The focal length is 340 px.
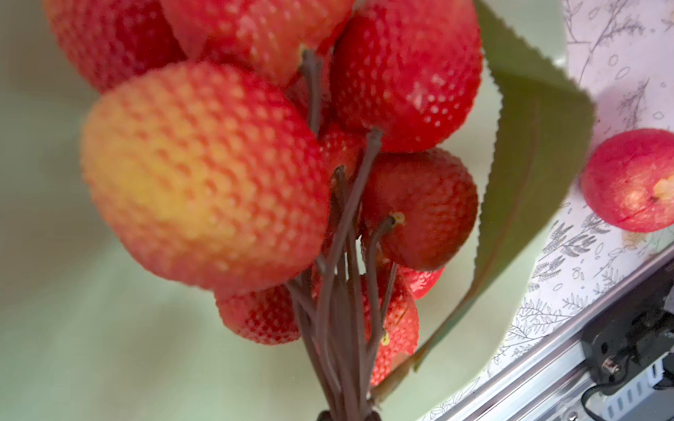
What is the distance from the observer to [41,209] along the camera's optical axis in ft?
0.397

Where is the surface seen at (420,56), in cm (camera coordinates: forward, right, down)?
(8.1, 2.0, -3.3)

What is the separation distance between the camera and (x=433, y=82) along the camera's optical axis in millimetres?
83

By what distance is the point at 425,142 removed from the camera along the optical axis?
0.092 m

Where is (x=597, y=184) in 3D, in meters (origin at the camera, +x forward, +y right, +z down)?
(0.182, 0.143, -0.013)

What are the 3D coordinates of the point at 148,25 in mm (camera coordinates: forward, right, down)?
(85, -44, -40)

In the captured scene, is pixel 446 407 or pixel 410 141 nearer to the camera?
pixel 410 141

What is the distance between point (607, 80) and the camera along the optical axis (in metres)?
0.202

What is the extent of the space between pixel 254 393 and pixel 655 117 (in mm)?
286

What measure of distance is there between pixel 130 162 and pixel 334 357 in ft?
0.193

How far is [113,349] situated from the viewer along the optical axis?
0.135 metres

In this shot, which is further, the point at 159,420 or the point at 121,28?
the point at 159,420

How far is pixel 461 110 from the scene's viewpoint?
8.9 cm

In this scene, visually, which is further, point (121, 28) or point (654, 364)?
point (654, 364)

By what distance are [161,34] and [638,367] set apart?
366 mm

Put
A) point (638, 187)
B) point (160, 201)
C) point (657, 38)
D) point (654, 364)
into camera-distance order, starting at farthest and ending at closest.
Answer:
point (654, 364)
point (657, 38)
point (638, 187)
point (160, 201)

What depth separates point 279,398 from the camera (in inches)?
5.64

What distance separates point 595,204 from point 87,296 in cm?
24.8

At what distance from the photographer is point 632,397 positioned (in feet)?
0.924

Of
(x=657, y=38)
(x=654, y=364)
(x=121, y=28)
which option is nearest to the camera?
(x=121, y=28)

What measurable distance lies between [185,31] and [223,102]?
0.021 metres

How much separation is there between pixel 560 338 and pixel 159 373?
263 millimetres

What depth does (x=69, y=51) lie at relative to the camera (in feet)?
0.295
